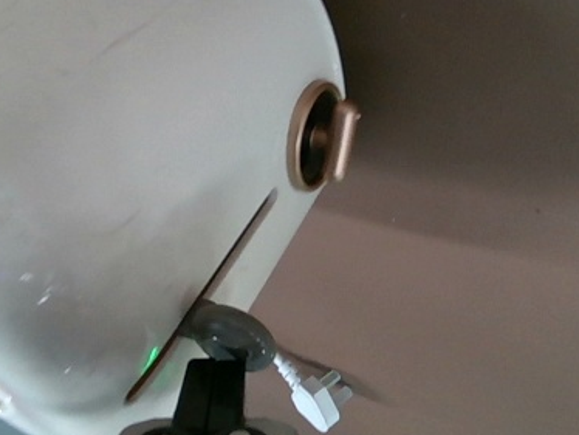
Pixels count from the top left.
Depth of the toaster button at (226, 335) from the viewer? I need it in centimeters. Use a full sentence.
The toaster button at (226, 335) sits 15.8cm from the camera.
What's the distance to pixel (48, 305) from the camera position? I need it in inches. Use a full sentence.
The camera is separated from pixel (48, 305) by 5.1in.
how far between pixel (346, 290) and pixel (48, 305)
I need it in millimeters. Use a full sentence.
A string stretched from pixel (346, 290) to pixel (48, 305) would measure 250mm.
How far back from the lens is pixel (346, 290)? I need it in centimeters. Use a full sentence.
In this image, the depth of pixel (346, 290) is roughly 36.4cm.
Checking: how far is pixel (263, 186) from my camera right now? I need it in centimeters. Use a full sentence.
Pixel (263, 186) sits 18.8cm from the camera.
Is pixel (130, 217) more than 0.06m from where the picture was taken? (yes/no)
yes
